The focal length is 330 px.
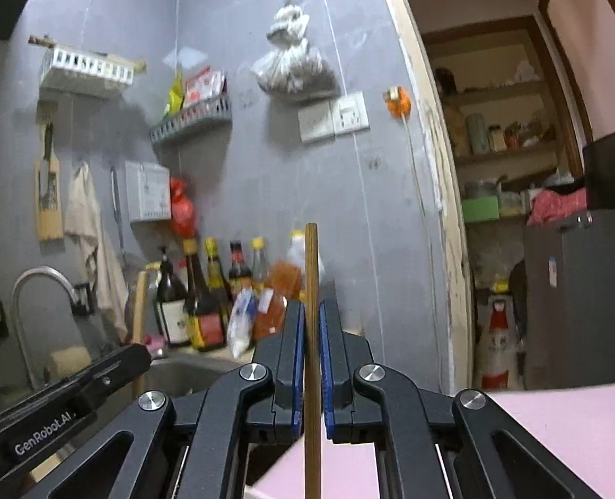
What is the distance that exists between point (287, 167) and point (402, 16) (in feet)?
1.604

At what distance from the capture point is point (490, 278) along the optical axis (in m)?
1.729

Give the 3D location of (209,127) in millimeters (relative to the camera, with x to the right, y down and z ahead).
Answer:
(-287, -349, 870)

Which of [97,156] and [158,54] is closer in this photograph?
[97,156]

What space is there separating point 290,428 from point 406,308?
2.240ft

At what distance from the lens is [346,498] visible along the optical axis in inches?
9.61

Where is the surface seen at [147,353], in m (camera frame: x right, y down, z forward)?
(-0.098, 0.065, 0.177)

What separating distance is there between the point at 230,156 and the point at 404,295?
0.590 metres

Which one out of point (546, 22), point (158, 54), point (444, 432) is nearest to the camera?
point (444, 432)

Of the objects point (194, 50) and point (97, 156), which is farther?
point (194, 50)

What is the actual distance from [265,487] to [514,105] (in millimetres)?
2143

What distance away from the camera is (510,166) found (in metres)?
1.600

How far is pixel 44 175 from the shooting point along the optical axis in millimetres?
566

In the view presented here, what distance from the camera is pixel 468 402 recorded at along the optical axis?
0.068 metres

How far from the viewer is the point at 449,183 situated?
0.644 metres

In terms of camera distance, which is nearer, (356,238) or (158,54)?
(356,238)

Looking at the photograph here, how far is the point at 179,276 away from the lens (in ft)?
2.645

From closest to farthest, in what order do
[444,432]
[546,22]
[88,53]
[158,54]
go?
1. [444,432]
2. [88,53]
3. [158,54]
4. [546,22]

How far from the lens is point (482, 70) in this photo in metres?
1.593

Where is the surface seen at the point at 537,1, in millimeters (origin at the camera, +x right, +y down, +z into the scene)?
(1367, -1416, 1115)

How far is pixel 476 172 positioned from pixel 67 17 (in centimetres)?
205.2

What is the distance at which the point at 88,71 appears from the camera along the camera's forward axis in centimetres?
55.9

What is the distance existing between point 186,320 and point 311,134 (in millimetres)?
537
